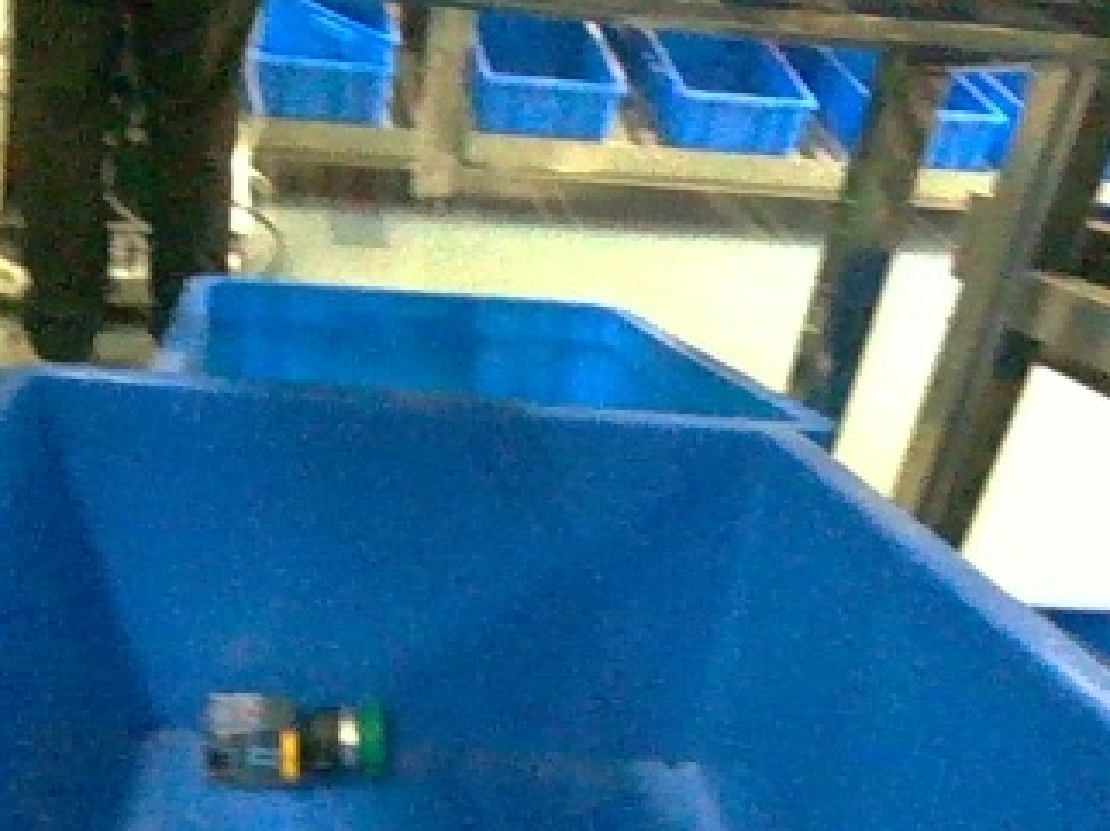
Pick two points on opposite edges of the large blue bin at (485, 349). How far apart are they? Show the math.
Actual size ≈ 35.0 cm
Edges: (178, 318), (747, 377)
Apparent size = √((747 − 178)² + (377 − 318)²) = 572 px
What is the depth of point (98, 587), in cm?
62.3
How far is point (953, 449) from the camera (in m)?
1.01
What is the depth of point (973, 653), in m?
0.42
